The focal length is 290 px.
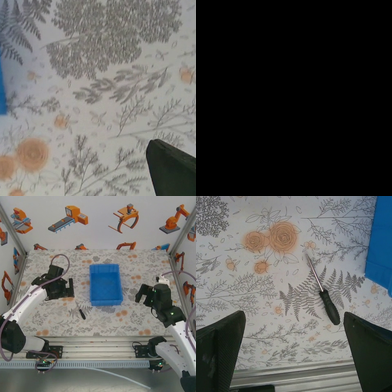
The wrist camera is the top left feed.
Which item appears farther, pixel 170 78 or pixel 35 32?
pixel 35 32

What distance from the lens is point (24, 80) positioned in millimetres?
339

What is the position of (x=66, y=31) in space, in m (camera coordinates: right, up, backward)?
(-0.038, 0.078, -0.337)

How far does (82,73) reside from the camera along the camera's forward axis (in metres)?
0.330

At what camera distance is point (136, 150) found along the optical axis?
1.032 ft

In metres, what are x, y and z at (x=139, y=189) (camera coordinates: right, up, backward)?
(0.044, -0.098, -0.310)

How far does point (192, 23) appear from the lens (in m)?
0.319

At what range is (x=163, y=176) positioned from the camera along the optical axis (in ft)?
0.430

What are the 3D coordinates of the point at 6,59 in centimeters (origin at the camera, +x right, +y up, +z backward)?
(-11.3, 4.7, -34.4)

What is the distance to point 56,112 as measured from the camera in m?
0.330

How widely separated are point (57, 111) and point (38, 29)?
103mm

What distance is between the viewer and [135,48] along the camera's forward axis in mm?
325

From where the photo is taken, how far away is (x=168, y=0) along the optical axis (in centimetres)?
32.5

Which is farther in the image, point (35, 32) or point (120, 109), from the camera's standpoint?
point (35, 32)

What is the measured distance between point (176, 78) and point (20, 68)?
0.590ft

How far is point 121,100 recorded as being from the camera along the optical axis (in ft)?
1.055

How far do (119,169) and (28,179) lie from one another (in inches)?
4.20

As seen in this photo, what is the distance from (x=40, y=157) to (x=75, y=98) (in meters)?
0.080
